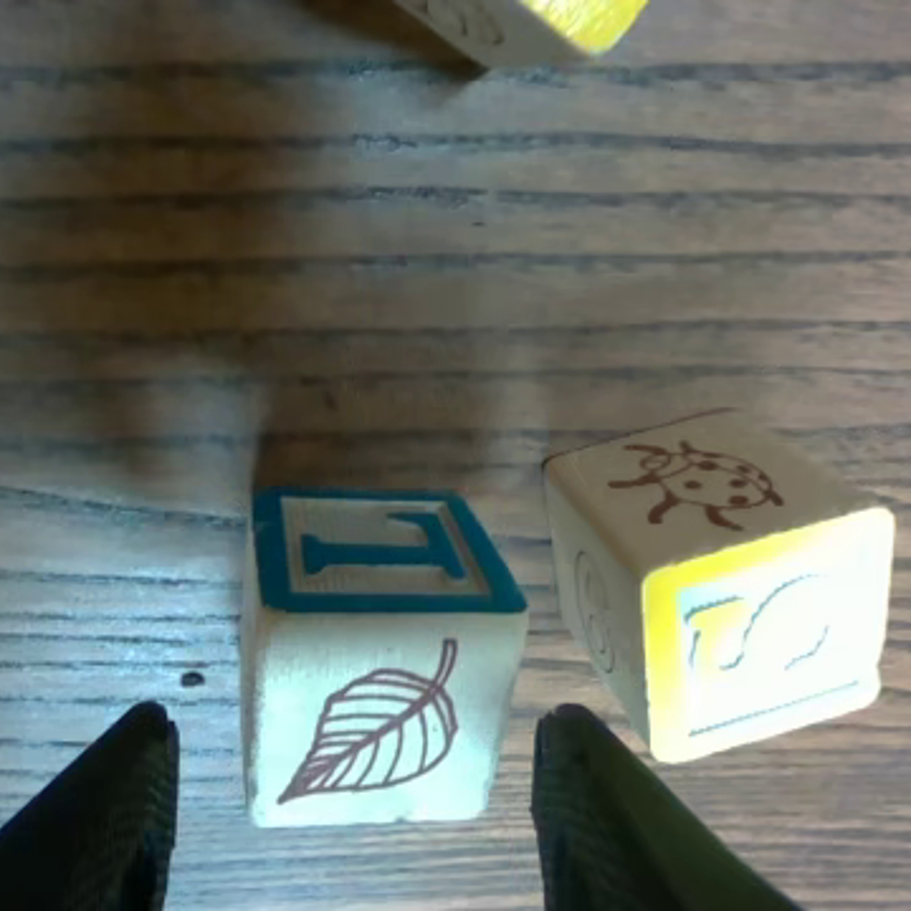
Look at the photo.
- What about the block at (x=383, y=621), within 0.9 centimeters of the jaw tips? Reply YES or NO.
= NO.
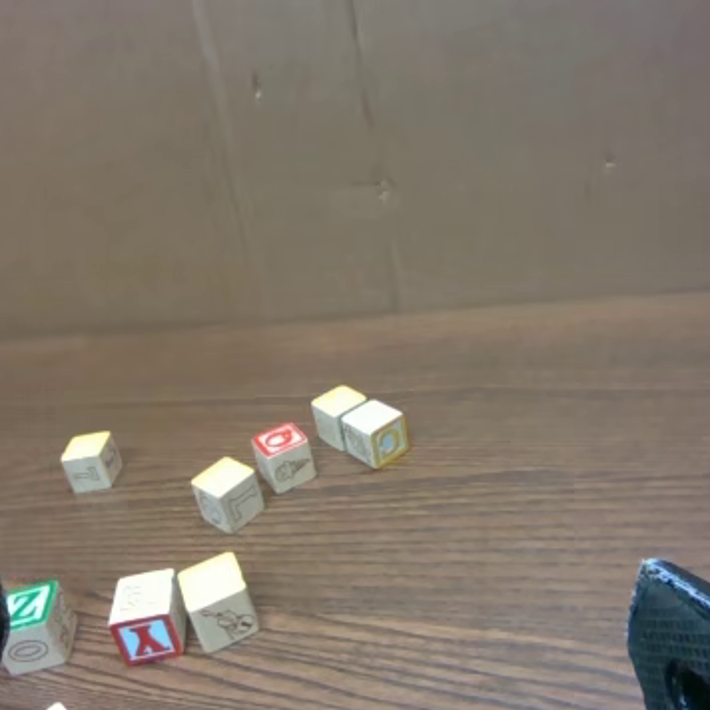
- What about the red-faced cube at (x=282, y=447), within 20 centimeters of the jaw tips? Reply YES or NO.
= NO.
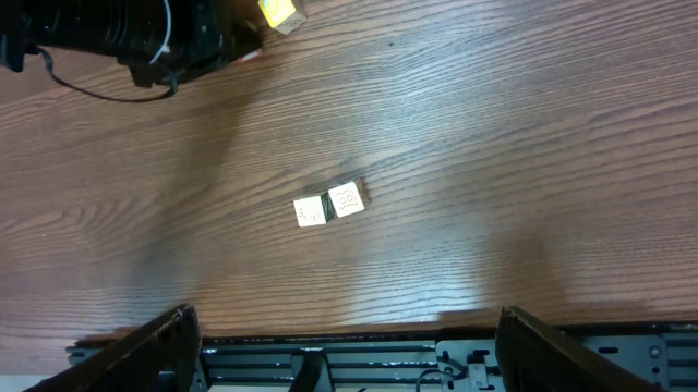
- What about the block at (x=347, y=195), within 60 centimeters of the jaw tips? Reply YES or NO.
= YES.
